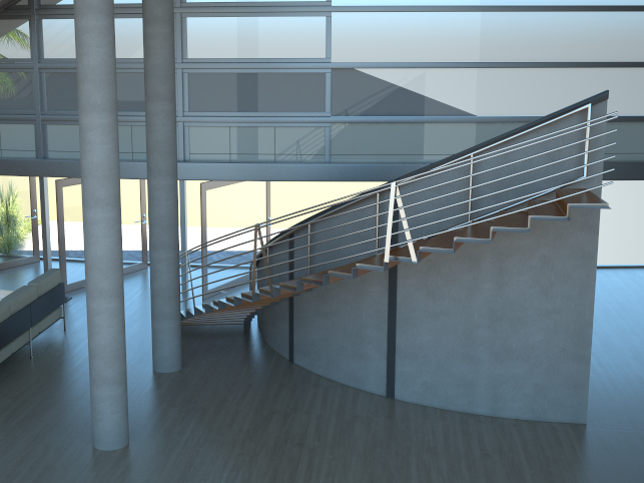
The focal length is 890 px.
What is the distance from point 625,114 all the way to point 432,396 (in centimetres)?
712

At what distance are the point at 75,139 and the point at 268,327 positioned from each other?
5.25 m

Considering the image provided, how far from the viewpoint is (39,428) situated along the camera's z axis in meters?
9.62

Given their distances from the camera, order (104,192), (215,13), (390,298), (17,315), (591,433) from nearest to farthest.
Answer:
(104,192) < (591,433) < (390,298) < (17,315) < (215,13)

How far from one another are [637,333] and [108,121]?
8.61 m

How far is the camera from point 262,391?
1080 centimetres

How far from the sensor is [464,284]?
9.97 metres

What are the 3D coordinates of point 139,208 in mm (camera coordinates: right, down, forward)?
(-3451, -616, 16651)

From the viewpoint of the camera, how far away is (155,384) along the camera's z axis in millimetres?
10973

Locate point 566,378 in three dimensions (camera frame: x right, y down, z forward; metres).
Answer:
(2.67, 1.49, 9.91)

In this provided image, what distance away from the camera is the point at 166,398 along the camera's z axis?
1053 cm

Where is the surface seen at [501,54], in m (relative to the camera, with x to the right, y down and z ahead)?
(2.91, -3.04, 14.57)

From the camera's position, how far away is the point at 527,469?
29.2 feet

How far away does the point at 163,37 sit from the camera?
10.5 m

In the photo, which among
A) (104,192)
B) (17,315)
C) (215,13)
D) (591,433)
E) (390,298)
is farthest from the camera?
(215,13)

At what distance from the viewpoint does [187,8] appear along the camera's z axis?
1431 cm

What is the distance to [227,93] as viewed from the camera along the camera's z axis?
47.9 feet

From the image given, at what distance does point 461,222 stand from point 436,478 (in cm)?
279

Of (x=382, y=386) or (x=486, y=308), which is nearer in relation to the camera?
(x=486, y=308)

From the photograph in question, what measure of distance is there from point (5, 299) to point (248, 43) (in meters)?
5.81

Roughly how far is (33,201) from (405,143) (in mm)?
7473

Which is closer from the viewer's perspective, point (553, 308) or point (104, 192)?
point (104, 192)

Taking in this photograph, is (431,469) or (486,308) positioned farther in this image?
(486,308)
